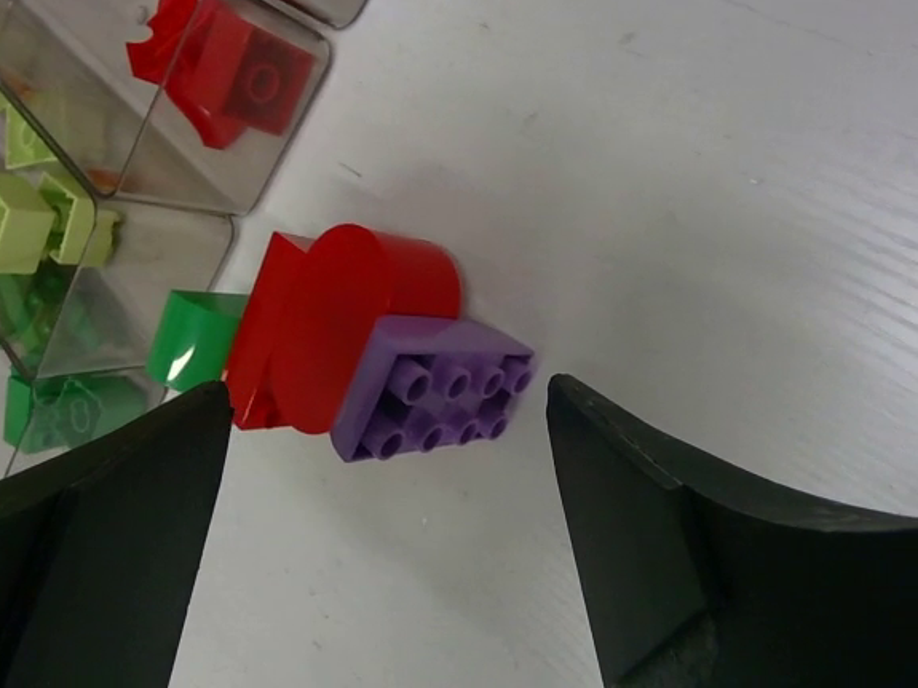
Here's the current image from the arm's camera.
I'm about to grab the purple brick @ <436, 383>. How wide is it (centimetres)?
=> Something like 3.5 centimetres.
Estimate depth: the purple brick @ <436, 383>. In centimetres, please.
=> It's 16.0 centimetres away.
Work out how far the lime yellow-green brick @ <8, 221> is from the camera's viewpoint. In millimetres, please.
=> Estimated at 256 millimetres.
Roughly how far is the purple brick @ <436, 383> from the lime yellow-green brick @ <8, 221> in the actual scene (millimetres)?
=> Best guess: 203 millimetres.
